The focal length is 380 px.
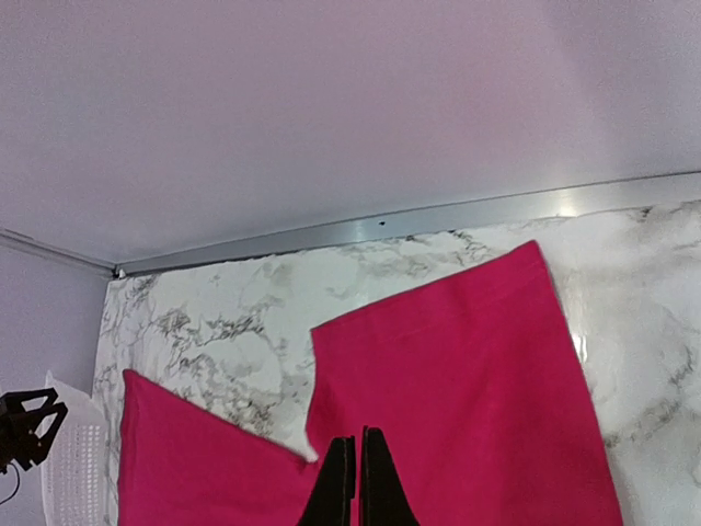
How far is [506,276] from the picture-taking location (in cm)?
19.9

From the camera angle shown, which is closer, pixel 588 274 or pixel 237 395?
pixel 588 274

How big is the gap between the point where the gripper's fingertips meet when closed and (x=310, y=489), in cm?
18.9

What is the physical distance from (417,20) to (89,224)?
1.551 feet

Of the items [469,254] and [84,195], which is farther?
[84,195]

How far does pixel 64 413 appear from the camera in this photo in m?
0.367

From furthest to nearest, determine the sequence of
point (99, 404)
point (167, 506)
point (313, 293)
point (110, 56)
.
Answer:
point (99, 404)
point (167, 506)
point (313, 293)
point (110, 56)

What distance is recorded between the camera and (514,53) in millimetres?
110

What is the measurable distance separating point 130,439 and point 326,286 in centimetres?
42.4

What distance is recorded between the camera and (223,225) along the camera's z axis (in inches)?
13.74

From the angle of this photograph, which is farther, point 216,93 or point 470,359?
point 470,359

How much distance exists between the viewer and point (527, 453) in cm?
16.1

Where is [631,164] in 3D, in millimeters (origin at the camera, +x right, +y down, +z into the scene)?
(150, -49, 151)

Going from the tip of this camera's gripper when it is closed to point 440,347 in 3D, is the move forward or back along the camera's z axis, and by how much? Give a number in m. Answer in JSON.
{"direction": "forward", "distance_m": 0.119}

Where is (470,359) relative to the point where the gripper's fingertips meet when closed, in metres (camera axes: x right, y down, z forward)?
(0.071, 0.004, 0.105)

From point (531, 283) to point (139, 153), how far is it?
0.253 metres

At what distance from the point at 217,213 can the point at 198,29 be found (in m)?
0.213

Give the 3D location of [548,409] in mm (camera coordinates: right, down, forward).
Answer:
(105, 76, 163)

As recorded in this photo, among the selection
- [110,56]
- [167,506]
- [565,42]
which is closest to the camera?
[565,42]

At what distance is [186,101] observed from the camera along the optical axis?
163 mm

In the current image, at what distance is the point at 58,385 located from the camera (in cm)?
55.3

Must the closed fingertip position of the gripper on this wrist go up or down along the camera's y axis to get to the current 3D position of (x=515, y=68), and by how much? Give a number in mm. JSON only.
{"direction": "up", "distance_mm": 122}

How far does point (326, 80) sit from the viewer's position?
0.143 metres

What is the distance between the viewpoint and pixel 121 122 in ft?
0.597

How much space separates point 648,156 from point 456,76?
111mm

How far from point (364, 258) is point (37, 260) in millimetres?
774

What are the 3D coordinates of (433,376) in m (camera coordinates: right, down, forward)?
(0.054, 0.068, 0.210)
